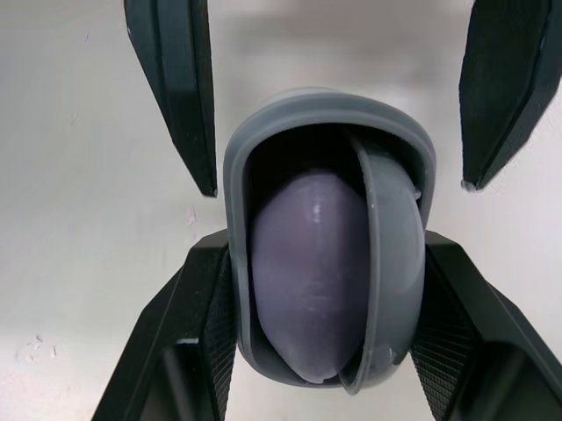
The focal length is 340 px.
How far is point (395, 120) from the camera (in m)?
0.067
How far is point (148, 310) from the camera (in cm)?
6.2
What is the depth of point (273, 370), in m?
0.071
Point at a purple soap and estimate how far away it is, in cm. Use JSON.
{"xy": [311, 231], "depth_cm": 5.9}
